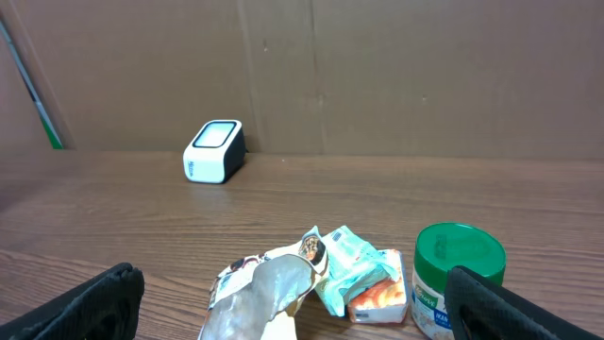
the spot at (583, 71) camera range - 47.0 cm
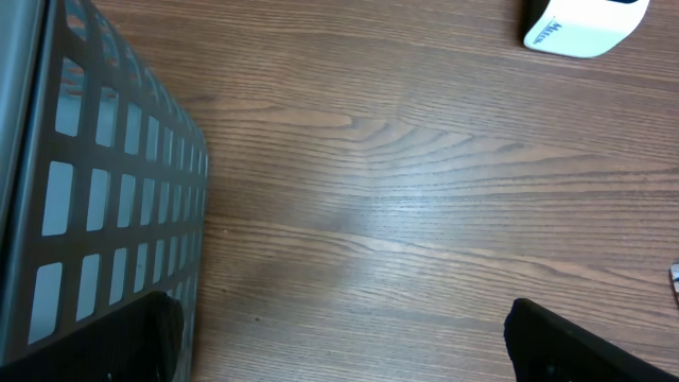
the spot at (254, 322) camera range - 34.7 cm
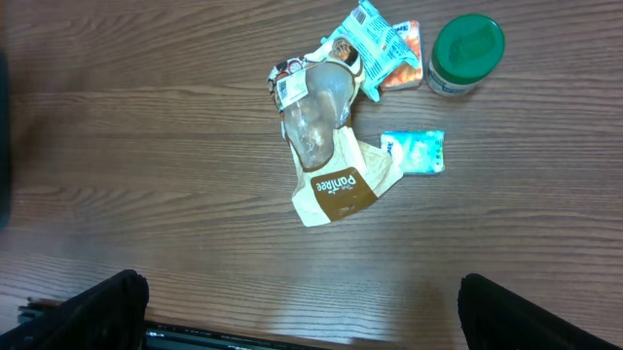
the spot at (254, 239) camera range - 45.0 cm
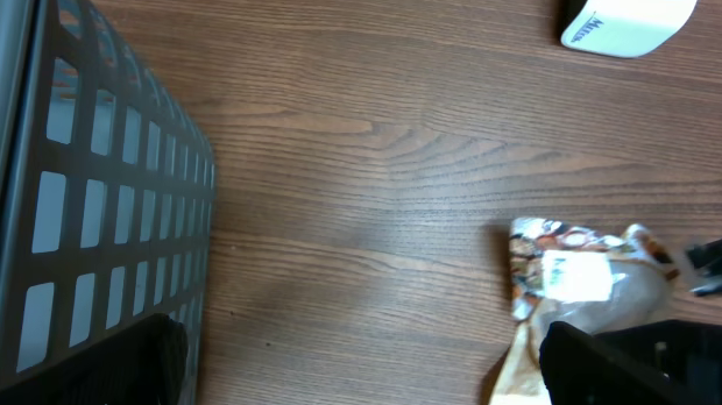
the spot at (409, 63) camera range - 36.9 cm
